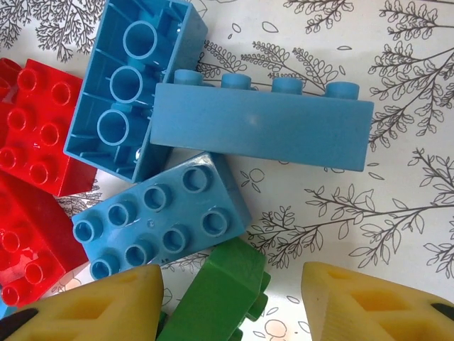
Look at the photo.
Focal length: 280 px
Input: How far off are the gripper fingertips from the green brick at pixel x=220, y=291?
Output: 0.4 inches
